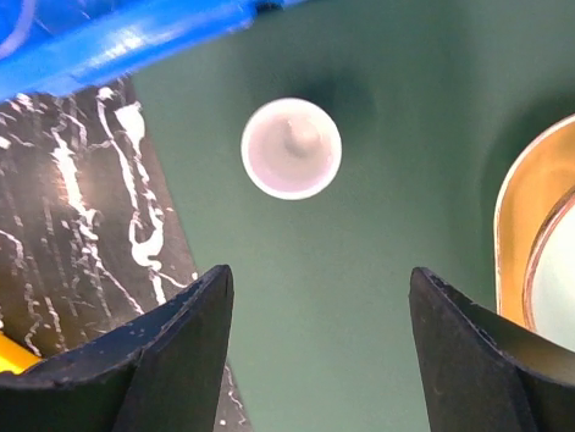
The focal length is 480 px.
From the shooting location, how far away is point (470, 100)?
230 mm

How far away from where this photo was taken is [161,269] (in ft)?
0.958

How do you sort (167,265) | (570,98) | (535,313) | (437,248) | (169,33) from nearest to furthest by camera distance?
(169,33) < (535,313) < (570,98) < (437,248) < (167,265)

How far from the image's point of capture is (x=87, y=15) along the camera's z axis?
0.250 m

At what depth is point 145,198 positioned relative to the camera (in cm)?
28.0

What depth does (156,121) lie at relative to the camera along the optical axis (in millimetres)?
263

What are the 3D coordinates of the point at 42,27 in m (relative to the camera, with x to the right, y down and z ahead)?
(-0.126, -0.097, 0.255)

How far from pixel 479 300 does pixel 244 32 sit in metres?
0.191

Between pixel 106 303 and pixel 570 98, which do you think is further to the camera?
pixel 106 303

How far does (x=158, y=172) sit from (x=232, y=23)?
116 millimetres

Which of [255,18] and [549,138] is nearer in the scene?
[549,138]

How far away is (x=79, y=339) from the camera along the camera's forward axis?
0.319 m

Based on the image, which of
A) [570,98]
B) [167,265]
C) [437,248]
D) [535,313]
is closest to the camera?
[535,313]

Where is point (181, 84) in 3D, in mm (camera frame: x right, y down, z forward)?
(-55, -68, 254)

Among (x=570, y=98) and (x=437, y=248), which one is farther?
(x=437, y=248)

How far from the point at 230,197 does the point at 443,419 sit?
0.184 m

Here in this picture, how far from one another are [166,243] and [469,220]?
17.2 centimetres

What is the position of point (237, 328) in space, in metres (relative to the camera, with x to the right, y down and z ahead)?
(-0.030, 0.069, 0.294)

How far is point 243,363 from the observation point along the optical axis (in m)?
0.302

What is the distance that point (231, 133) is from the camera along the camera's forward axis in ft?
0.844

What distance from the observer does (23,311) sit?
32.0 cm

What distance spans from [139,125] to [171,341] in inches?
7.82

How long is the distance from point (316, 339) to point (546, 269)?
5.68 inches
